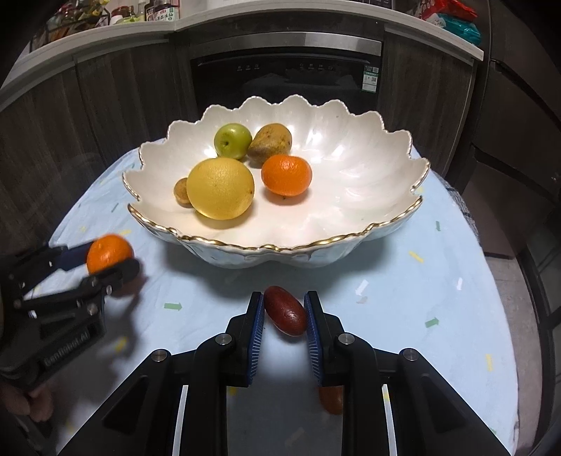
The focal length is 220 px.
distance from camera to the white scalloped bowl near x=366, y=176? 21.9 centimetres
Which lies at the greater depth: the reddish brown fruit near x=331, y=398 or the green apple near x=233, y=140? the green apple
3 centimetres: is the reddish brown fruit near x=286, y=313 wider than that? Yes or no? no
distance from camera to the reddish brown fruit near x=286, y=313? 10.6 centimetres
